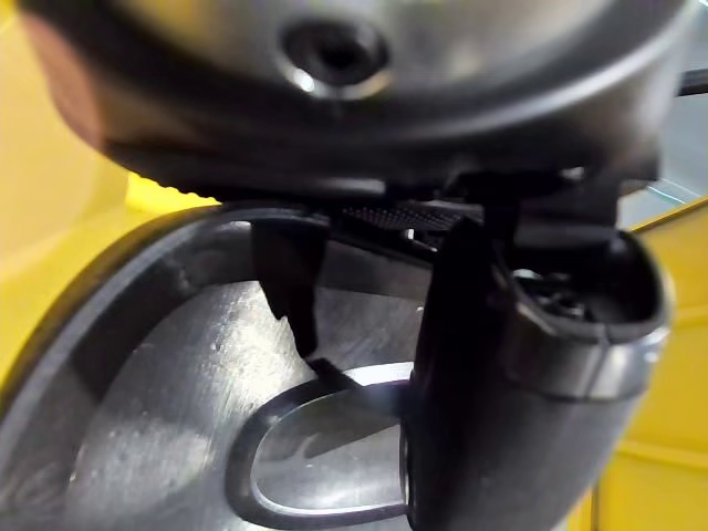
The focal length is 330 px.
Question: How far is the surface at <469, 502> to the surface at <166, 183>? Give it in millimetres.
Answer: 83 millimetres

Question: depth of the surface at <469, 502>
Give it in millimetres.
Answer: 63 millimetres

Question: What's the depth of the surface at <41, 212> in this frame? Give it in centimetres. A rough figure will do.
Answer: 11 centimetres

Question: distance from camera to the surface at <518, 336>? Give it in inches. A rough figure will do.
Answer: 2 inches

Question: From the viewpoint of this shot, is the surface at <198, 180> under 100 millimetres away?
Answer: Yep

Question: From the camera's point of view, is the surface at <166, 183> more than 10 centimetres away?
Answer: Nope

